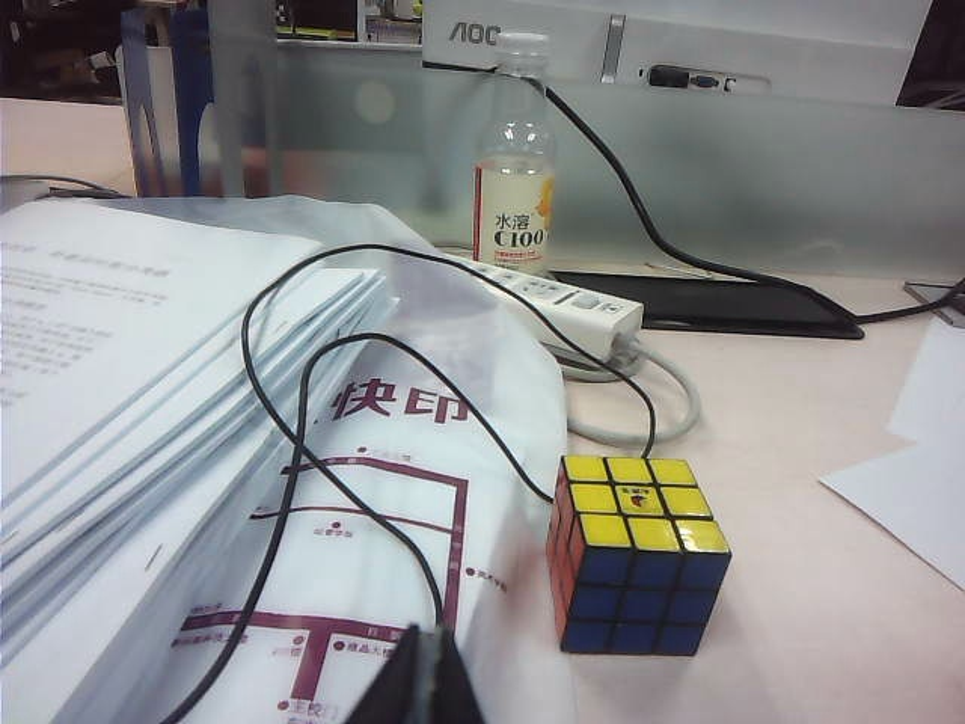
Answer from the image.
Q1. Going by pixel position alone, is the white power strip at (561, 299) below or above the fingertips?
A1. above

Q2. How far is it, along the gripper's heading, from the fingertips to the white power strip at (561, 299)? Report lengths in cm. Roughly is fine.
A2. 38 centimetres

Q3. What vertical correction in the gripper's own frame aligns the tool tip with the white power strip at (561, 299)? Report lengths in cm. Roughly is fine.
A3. down by 12 centimetres

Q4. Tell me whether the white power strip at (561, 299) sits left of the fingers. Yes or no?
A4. no

